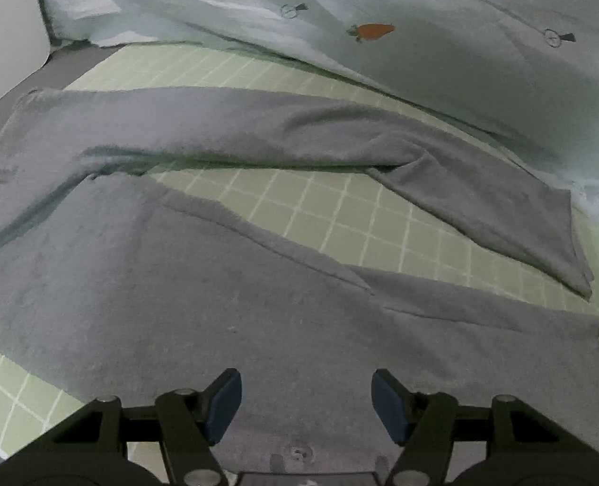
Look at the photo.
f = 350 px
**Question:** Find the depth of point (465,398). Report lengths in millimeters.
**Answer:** 262

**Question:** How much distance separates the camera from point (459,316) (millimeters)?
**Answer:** 310

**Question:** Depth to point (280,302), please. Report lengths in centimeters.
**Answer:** 28.4

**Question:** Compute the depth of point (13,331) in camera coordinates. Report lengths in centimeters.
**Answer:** 23.1

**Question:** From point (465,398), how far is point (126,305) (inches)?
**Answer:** 11.7

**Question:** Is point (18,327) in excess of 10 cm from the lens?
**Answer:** yep

